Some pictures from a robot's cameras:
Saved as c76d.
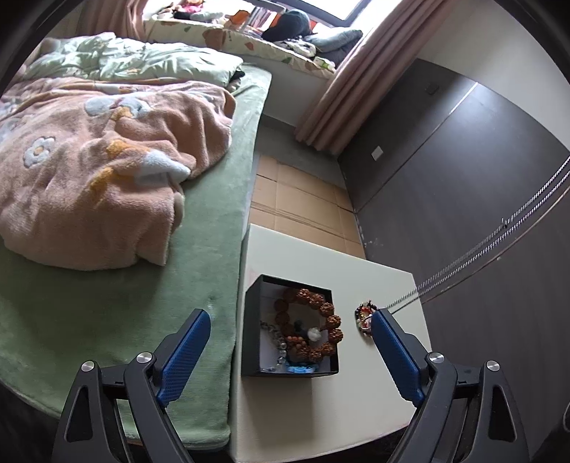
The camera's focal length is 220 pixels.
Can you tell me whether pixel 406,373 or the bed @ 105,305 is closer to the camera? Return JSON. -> {"value": "pixel 406,373"}
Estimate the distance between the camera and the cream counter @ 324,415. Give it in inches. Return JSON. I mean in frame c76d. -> {"value_in": 8.9}
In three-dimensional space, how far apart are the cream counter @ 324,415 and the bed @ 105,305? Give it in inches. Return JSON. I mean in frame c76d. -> {"value_in": 12.5}
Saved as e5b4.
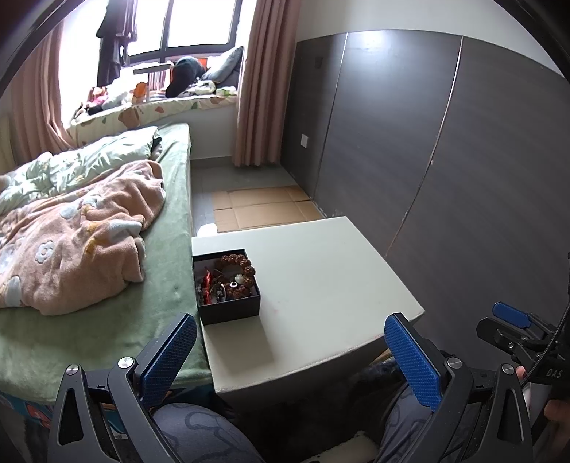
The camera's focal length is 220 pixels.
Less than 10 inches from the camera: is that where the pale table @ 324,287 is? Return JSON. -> {"value": false}
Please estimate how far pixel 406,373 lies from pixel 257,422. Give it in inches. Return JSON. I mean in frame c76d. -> {"value_in": 8.9}
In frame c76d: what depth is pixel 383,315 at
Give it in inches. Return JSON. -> {"value_in": 3.8}
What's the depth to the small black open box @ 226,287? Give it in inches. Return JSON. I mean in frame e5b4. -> {"value_in": 14.9}
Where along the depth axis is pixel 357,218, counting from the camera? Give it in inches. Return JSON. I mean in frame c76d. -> {"value_in": 55.7}
